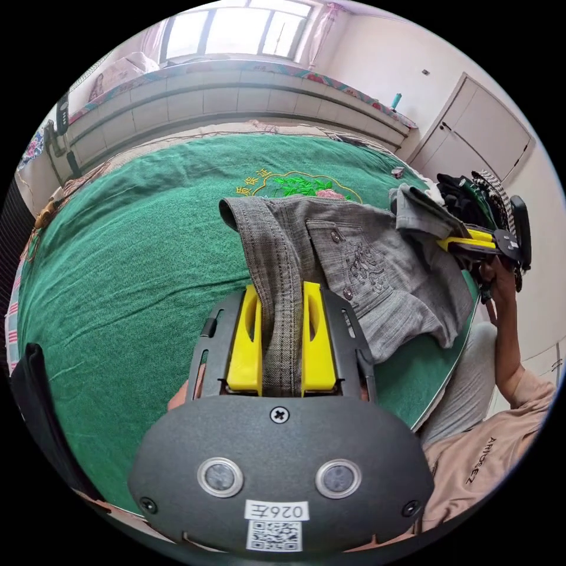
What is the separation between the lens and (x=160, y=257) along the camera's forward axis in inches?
7.61

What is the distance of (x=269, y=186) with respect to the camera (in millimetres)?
301

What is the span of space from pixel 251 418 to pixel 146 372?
185 mm

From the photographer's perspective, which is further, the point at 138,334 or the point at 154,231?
the point at 154,231

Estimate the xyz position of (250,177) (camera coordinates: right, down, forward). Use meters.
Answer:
(-0.075, -0.235, 0.306)

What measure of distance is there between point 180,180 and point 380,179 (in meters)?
0.607

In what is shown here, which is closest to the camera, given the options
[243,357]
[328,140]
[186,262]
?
[243,357]

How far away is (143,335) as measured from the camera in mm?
152

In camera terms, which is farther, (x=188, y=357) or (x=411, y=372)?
(x=411, y=372)

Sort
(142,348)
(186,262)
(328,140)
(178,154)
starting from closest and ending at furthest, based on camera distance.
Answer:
(142,348), (186,262), (178,154), (328,140)

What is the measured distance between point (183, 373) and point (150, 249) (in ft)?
0.589

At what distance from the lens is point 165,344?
0.156 m

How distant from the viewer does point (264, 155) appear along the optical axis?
1.110 feet

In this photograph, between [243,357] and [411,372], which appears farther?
[411,372]

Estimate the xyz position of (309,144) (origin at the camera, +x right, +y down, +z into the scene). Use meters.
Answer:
(0.077, -0.456, 0.412)

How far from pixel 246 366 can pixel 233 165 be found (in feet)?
1.327

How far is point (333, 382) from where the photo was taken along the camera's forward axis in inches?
2.44

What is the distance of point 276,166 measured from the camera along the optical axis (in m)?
0.337

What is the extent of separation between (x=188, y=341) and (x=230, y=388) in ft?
0.443

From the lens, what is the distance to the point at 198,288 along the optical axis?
0.192 meters

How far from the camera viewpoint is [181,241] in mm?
210

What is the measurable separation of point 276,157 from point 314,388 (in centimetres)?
47.1

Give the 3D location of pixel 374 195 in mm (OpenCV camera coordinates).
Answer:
(241, -249, 375)
